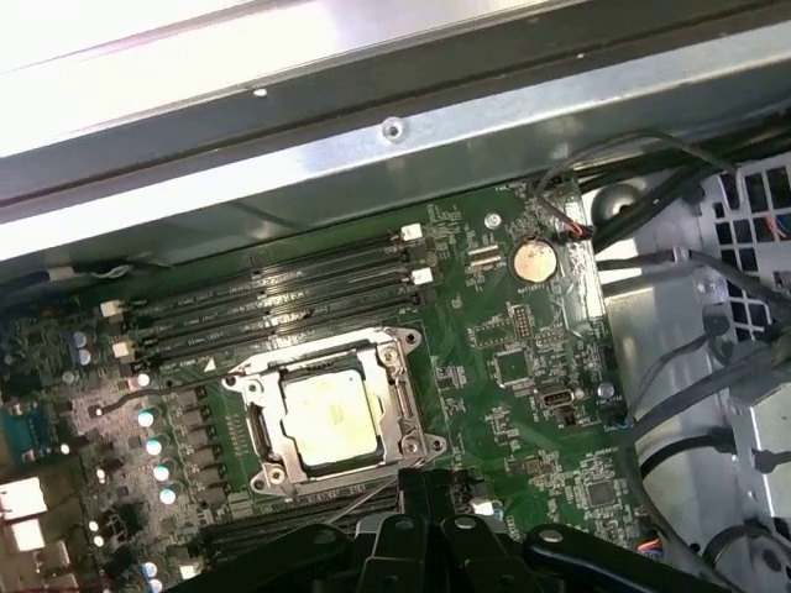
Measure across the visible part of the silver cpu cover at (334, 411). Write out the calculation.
Real size ≈ 8.3 cm
Edges: (249, 432), (413, 393)
Size in the image = √((413 - 249)² + (432 - 393)²) = 169 px
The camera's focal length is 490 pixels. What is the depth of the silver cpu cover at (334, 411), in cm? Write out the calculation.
Depth = focal length × real size / size in the image = 490 × 8.3 / 169 = 24.1 cm
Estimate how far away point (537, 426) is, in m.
0.245
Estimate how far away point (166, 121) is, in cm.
9.1
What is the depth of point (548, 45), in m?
0.088
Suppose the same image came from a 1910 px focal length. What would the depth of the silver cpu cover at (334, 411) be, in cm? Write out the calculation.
Depth = focal length × real size / size in the image = 1910 × 8.3 / 169 = 93.8 cm
